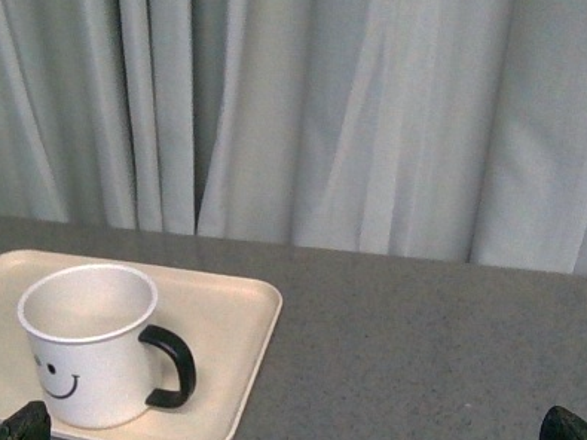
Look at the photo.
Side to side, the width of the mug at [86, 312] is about 8.7 centimeters.
